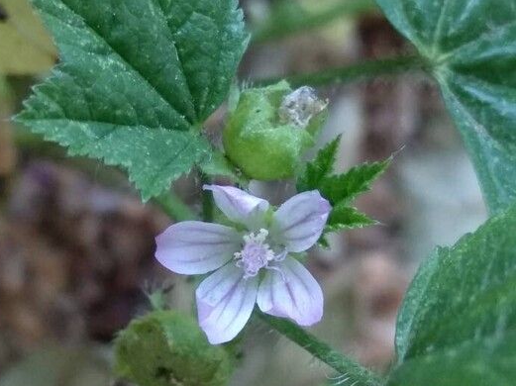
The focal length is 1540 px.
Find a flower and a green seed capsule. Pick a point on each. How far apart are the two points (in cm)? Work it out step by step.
Flower: at (249, 260), depth ~ 11.9 cm
Green seed capsule: at (272, 130), depth ~ 11.6 cm
Offset in the image plane ~ 1.0 cm
Depth offset = 11.9 - 11.6 = 0.3 cm
Total distance = sqrt(offset in the image plane**2 + depth offset**2) = sqrt(1.0**2 + 0.3**2) = 1.0 cm
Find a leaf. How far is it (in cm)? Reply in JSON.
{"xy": [134, 53], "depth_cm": 11.9}
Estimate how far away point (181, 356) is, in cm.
12.2
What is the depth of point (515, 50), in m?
0.134
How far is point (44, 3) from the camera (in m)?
0.116
